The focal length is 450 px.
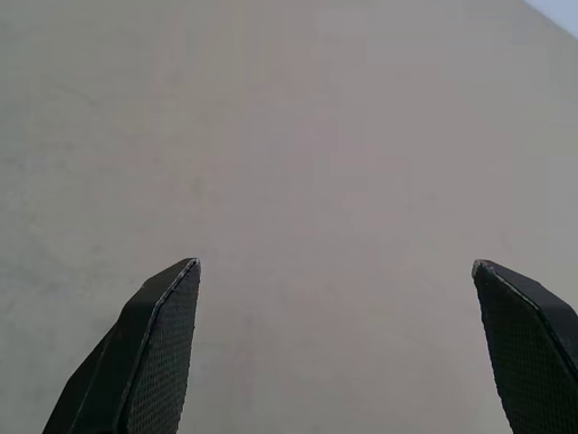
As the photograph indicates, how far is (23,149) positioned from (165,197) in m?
0.061

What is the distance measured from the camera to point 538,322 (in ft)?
0.254

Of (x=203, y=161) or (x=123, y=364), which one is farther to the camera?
(x=203, y=161)

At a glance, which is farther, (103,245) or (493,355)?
(103,245)

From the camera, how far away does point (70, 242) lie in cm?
16.7

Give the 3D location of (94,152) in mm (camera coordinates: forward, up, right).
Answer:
(192, 28, -84)

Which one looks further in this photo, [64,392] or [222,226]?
[222,226]

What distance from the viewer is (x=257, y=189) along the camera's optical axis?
0.669 feet

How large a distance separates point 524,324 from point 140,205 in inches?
5.80

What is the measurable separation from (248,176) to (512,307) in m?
0.140

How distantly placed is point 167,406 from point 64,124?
0.157 meters

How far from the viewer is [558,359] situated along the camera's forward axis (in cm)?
7.0

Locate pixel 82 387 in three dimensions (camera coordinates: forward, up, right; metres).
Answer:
(0.067, -0.026, -0.031)

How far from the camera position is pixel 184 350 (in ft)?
0.306

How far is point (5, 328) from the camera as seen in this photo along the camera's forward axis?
0.470 ft

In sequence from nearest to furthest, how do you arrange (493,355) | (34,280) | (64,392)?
(64,392)
(493,355)
(34,280)

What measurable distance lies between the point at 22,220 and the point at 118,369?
0.125 meters

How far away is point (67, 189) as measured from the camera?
0.588ft

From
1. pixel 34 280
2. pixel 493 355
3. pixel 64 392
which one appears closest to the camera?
pixel 64 392

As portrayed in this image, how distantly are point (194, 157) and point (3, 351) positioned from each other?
0.106 metres

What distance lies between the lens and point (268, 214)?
7.73 inches

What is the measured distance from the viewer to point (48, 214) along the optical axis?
0.171 meters

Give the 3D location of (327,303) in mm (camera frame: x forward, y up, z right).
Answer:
(168, -32, 14)
